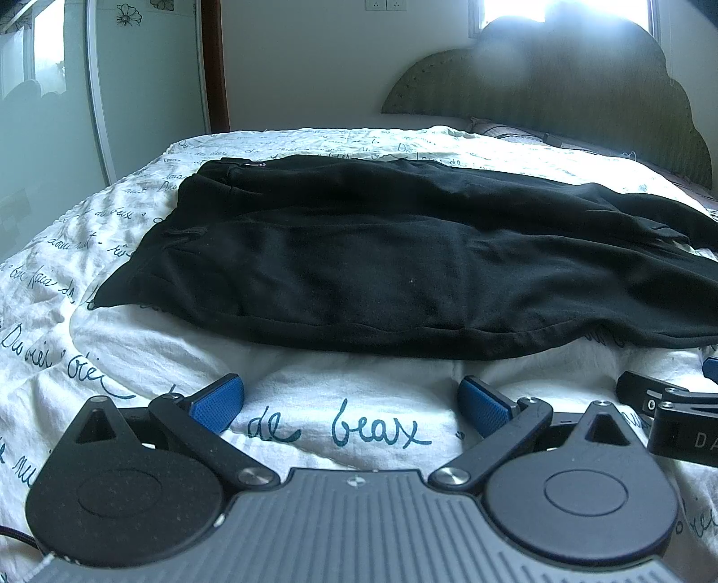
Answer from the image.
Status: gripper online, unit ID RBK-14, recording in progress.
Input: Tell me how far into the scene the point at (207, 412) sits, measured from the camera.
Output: It's about 10.3 cm away.
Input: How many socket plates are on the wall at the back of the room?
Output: Two
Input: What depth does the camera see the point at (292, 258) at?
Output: Depth: 19.9 cm.
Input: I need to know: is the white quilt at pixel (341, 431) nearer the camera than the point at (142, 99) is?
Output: Yep.
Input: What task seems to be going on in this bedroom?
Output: Folding a dark garment
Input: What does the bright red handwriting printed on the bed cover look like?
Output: The handwriting on the bed cover is not red; it is blue-green cursive lettering.
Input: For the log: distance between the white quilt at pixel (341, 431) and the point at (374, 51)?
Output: 145.3 cm or so.
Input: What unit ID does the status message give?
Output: The unit ID given is RBK-14.
